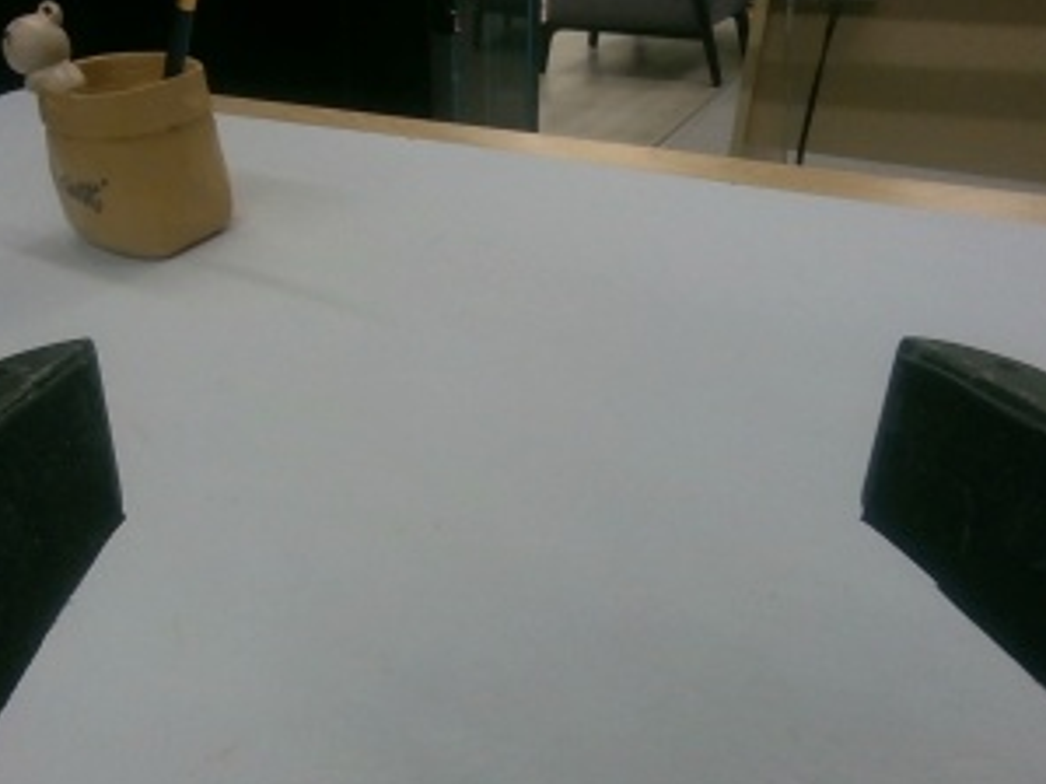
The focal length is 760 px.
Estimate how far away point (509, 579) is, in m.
0.19
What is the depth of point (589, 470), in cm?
22.3
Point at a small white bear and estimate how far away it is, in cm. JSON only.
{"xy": [36, 43], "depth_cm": 32.3}
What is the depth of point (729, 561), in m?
0.19
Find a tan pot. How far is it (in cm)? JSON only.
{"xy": [131, 127], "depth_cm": 32.2}
